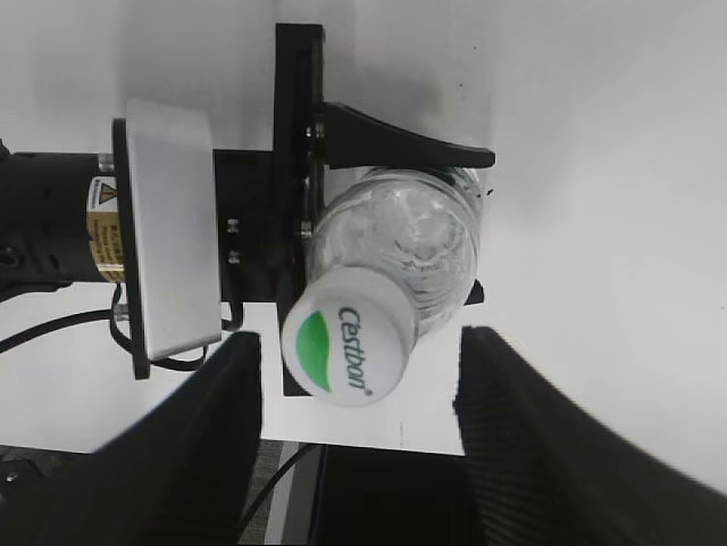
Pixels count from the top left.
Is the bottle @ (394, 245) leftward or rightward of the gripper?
right
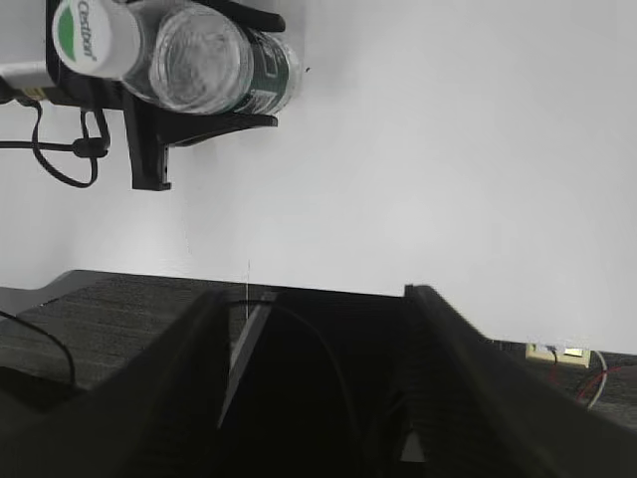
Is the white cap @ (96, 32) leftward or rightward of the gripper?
left
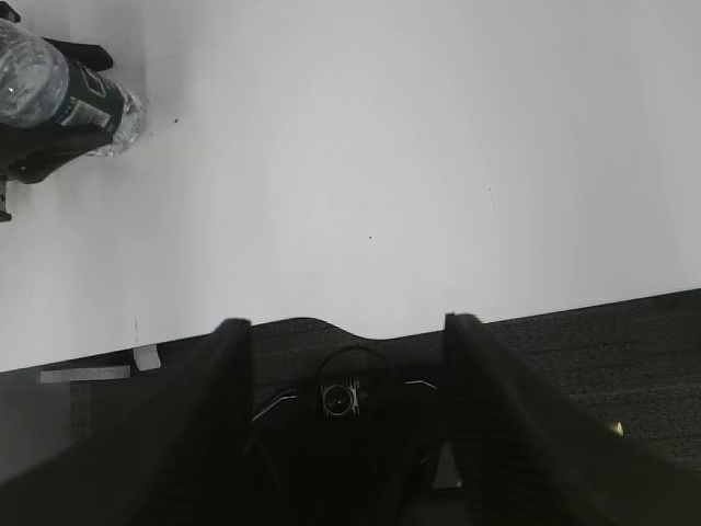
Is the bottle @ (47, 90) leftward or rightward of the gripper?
left
